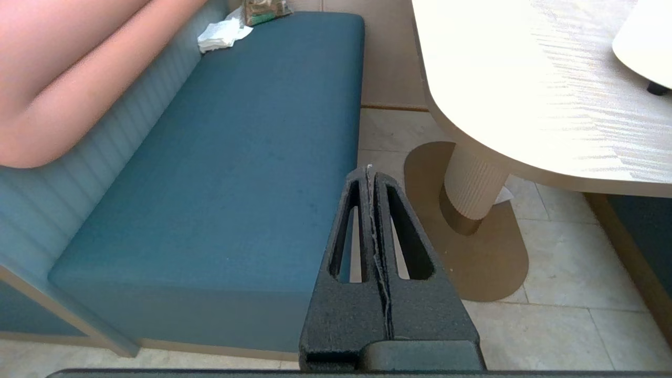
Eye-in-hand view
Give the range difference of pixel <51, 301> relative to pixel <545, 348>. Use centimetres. -40 centimeters
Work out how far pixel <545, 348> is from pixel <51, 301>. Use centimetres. 123 centimeters
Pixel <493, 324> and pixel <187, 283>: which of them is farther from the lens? pixel <493, 324>
